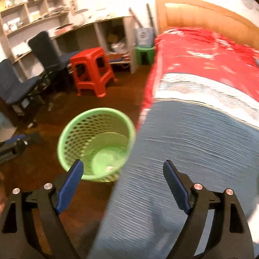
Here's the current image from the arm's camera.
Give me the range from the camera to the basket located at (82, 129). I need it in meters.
0.480m from the camera.

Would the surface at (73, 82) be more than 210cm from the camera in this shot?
no

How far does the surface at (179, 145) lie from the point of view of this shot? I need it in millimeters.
The surface at (179, 145) sits about 215mm away.

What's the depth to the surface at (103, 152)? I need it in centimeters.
It's about 59.6cm away.

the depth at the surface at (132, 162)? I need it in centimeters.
I'd say 23.1cm.

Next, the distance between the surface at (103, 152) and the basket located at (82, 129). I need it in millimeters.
175mm

